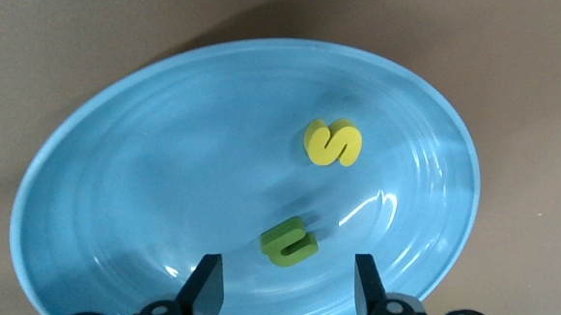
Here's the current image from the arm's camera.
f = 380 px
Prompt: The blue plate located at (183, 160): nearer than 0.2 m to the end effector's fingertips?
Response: Yes

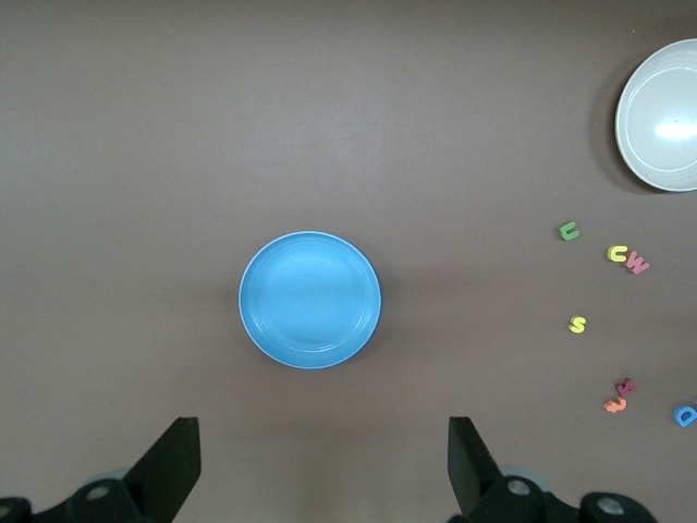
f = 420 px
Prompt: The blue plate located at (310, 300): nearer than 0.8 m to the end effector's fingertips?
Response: Yes

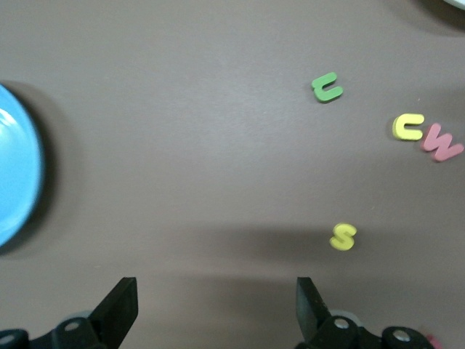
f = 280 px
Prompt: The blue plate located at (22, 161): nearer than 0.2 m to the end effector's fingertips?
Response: No

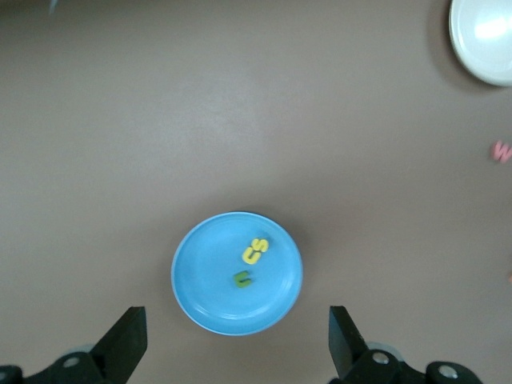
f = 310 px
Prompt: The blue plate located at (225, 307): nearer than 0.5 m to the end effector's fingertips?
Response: Yes

